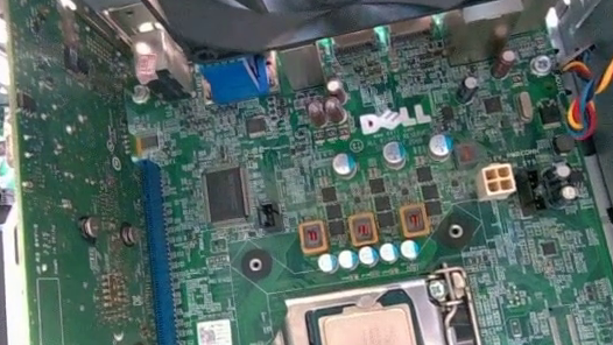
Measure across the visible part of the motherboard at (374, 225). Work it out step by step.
Physical size ~ 18.6 cm
Endpoints: (19, 226), (601, 225)
Size in the image = sqrt((601 - 19)**2 + (226 - 225)**2) = 582 px
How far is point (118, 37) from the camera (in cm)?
17.5
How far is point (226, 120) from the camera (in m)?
0.192
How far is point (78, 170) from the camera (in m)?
0.141
